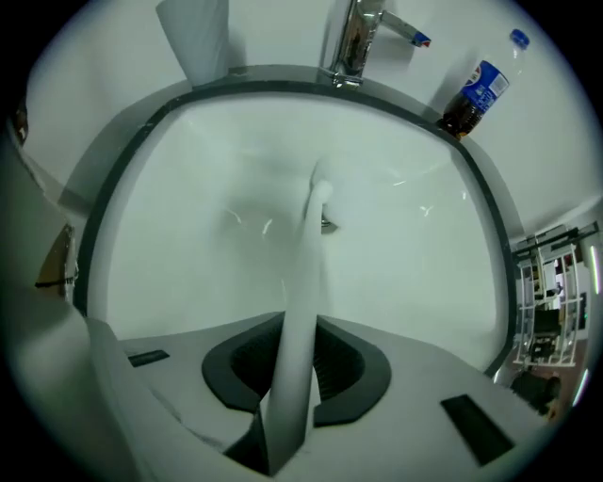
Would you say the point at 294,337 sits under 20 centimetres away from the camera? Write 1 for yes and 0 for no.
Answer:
1
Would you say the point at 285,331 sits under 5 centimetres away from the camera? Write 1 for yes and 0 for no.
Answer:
0
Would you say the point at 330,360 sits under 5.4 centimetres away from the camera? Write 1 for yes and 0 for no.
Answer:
0
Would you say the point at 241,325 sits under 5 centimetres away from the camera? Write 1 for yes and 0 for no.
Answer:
0
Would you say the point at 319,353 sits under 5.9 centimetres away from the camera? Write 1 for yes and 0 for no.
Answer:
0
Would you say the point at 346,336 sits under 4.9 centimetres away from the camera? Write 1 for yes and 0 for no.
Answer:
0
